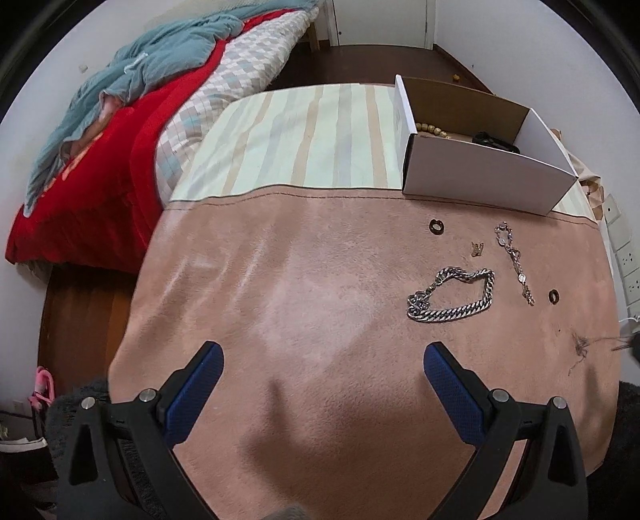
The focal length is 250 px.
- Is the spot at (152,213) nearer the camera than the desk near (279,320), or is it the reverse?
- the desk near (279,320)
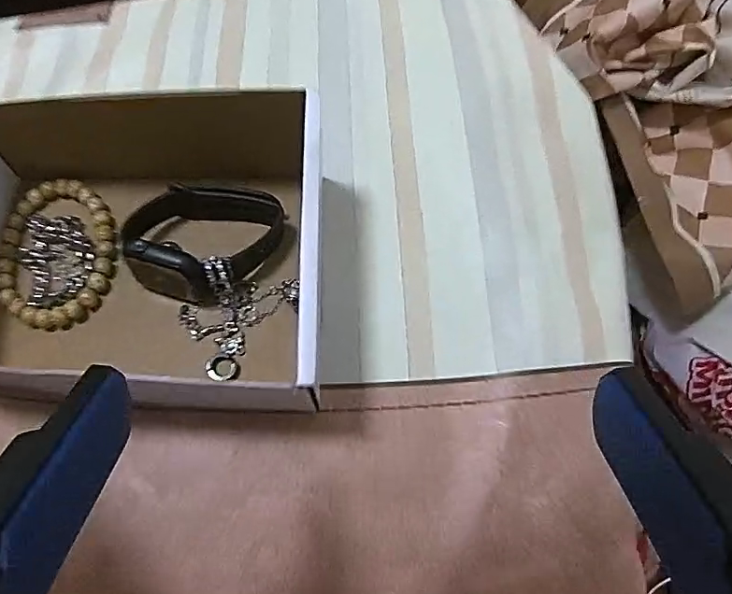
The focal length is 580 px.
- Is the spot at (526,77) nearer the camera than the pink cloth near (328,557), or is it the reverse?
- the pink cloth near (328,557)
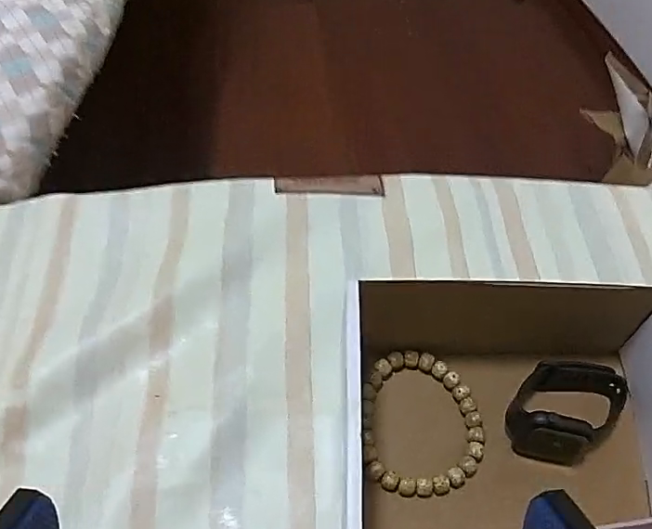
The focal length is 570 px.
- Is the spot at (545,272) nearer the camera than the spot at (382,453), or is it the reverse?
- the spot at (382,453)
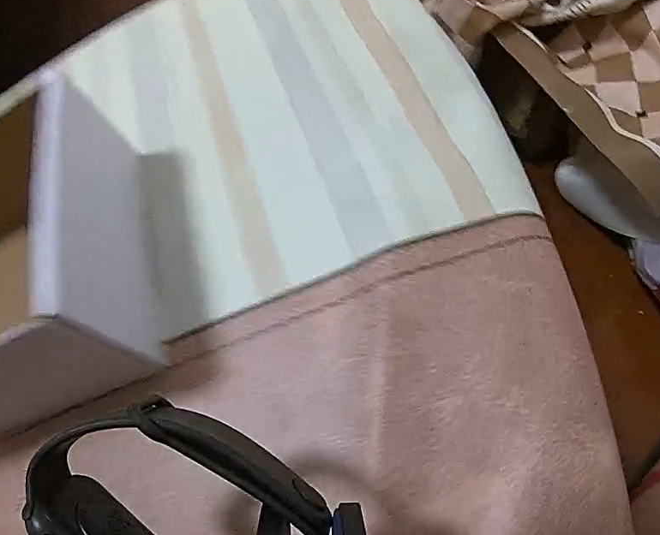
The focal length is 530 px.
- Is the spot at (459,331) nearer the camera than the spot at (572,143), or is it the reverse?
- the spot at (459,331)
